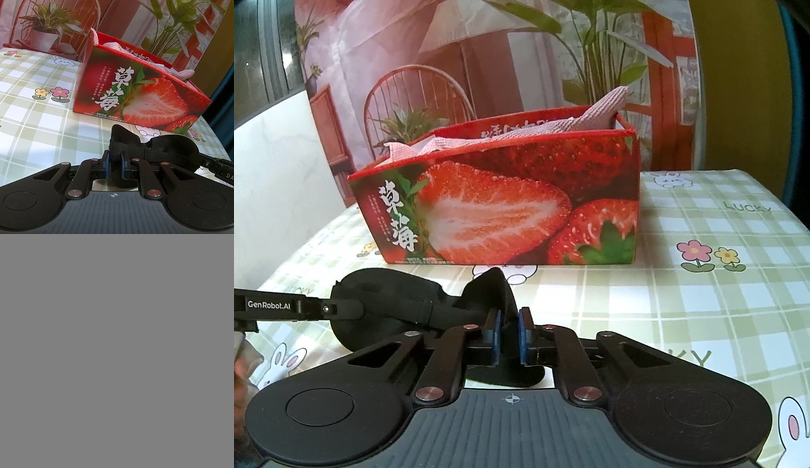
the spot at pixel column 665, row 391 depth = 2 in
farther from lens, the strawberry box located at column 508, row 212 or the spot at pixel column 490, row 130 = the spot at pixel column 490, row 130
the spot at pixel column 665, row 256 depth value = 10 in
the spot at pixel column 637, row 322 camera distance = 8 in
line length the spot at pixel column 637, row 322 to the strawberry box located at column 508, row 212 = 6 in
